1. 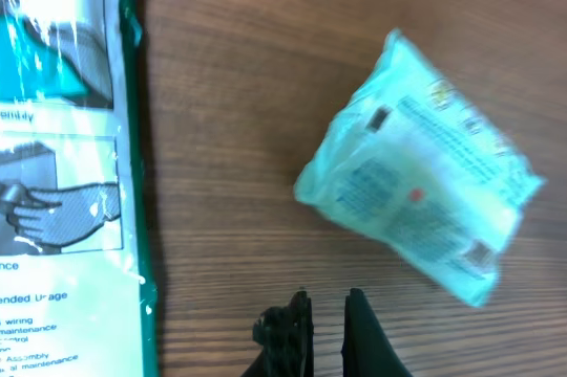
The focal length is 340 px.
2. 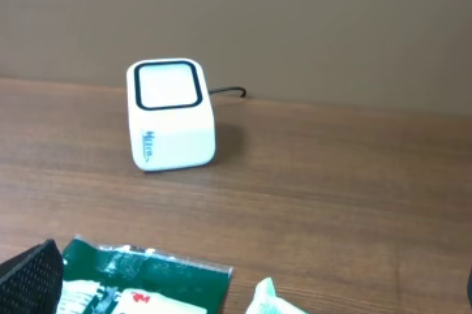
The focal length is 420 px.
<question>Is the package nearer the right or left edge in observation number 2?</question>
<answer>Left.</answer>
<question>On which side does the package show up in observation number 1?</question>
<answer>Right.</answer>
